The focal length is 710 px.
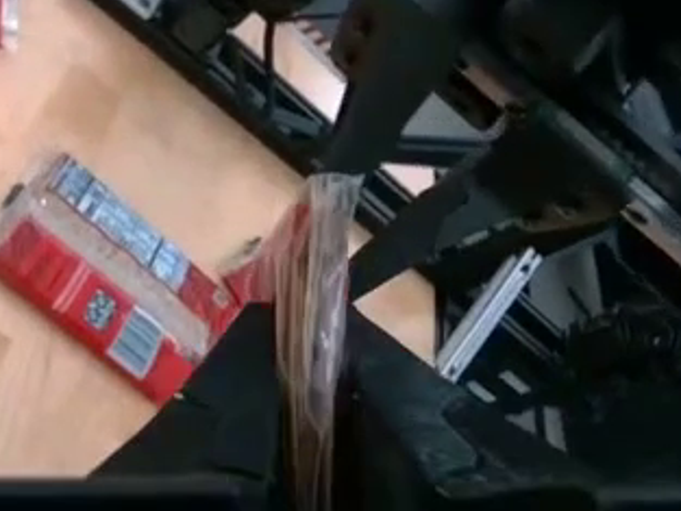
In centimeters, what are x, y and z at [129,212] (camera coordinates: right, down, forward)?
(-13.8, -2.8, 44.8)

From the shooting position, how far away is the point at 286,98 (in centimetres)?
62.9

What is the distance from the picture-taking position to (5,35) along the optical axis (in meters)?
0.43

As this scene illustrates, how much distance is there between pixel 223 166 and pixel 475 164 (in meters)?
0.41

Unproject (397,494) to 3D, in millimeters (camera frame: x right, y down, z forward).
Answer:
(5, 22, 67)

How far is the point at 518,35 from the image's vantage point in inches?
6.52

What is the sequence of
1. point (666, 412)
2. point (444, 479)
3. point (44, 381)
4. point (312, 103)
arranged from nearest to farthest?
point (444, 479) → point (44, 381) → point (312, 103) → point (666, 412)

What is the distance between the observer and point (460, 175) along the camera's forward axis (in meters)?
0.18

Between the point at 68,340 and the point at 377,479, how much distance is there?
353 millimetres

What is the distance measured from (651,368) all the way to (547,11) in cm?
74.6

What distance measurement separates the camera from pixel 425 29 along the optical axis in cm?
16.1

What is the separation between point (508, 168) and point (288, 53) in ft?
1.82

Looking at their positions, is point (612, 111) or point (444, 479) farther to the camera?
point (612, 111)

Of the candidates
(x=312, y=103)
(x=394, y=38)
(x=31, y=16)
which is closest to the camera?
(x=394, y=38)

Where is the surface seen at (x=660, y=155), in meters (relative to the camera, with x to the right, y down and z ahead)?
(0.076, -0.024, 0.181)

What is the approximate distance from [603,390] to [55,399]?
0.67 meters

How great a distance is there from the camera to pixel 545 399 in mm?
869

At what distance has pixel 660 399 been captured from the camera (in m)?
0.82

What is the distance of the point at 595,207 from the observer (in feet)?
0.56

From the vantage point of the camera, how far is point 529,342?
2.671ft

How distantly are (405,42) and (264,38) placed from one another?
513 millimetres

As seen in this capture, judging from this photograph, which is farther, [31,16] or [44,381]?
[31,16]

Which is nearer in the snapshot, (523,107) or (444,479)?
(444,479)
